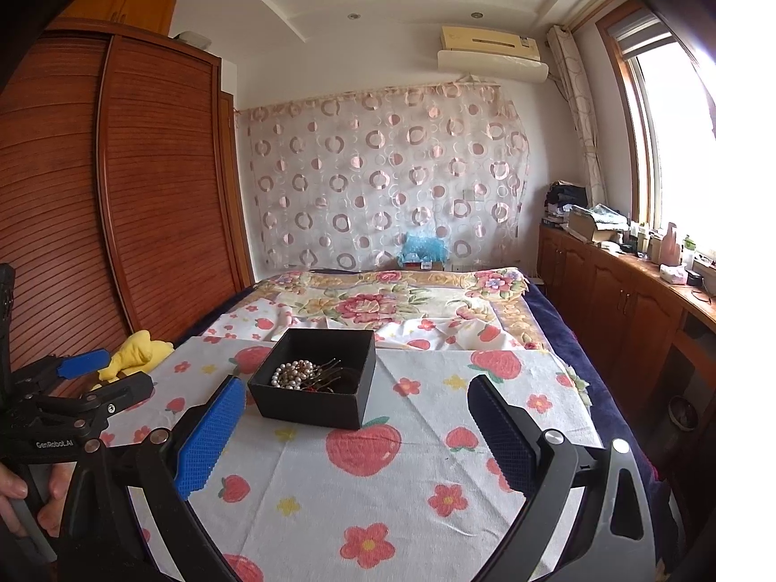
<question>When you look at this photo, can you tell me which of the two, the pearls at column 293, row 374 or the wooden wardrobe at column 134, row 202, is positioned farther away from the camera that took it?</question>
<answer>wooden wardrobe</answer>
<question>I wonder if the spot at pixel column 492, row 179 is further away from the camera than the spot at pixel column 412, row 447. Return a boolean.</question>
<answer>true</answer>
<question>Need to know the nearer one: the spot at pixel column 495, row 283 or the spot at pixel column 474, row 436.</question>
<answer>spot at pixel column 474, row 436</answer>
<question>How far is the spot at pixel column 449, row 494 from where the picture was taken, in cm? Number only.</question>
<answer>19.6</answer>
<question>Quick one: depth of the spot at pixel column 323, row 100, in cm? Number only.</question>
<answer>176.2</answer>
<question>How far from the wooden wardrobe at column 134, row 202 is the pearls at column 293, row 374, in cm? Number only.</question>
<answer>95.2</answer>
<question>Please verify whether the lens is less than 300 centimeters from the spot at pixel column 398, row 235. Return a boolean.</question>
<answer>true</answer>
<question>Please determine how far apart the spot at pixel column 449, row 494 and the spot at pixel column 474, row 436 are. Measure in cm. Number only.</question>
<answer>7.7</answer>
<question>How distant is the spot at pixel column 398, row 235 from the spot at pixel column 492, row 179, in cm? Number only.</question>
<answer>87.7</answer>
